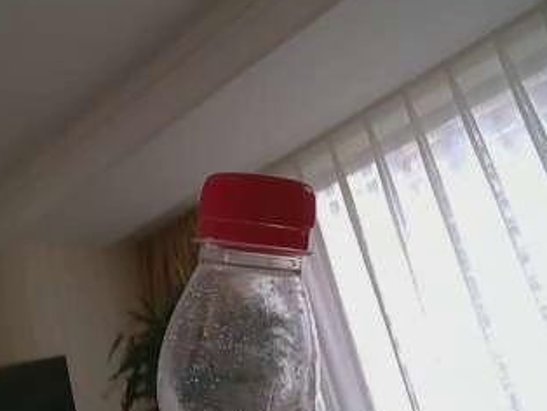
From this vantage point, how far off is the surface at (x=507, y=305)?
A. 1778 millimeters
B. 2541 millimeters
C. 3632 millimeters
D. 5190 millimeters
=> B. 2541 millimeters
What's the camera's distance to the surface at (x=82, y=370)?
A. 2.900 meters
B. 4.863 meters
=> A. 2.900 meters
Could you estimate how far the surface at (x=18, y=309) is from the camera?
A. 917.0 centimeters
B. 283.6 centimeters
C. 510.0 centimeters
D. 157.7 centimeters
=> B. 283.6 centimeters
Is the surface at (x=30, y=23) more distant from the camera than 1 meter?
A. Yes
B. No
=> A. Yes
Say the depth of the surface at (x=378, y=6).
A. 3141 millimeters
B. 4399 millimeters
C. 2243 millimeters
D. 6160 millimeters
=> C. 2243 millimeters
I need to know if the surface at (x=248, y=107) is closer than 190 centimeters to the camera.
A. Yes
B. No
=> B. No
